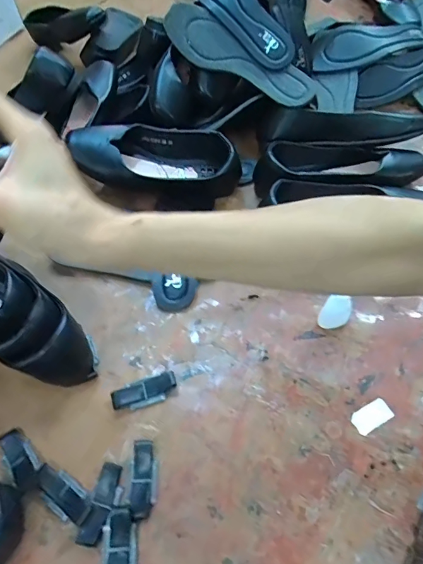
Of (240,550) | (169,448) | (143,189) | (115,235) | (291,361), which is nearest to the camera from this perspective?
(115,235)

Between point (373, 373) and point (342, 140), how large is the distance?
0.32 metres

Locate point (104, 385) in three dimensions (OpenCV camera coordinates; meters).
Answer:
(-0.114, 0.111, 0.445)

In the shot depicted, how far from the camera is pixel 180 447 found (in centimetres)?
40.6

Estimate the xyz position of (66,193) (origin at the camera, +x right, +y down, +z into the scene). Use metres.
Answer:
(-0.090, -0.055, 0.260)

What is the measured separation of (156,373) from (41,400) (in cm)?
12.4

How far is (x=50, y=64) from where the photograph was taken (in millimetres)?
578

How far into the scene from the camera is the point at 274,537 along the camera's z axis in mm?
362

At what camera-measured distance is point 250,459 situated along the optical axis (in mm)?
399

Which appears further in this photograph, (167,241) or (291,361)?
(291,361)

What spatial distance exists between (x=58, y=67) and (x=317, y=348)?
1.672ft

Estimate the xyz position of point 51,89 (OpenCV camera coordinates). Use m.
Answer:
(-0.224, -0.271, 0.590)

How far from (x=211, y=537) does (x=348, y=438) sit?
15.6cm

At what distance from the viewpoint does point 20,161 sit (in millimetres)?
253

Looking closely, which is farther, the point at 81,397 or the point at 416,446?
the point at 81,397

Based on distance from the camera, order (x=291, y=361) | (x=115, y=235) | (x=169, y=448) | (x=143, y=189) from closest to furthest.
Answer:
(x=115, y=235) → (x=169, y=448) → (x=291, y=361) → (x=143, y=189)

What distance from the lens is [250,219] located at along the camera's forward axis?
277 millimetres

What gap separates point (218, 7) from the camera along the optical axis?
582 millimetres

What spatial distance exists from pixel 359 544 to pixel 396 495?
5.4 cm

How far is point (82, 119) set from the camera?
645 millimetres

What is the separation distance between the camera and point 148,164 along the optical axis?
581 millimetres

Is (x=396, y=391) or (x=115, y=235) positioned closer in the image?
(x=115, y=235)

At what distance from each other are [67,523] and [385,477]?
11.45 inches
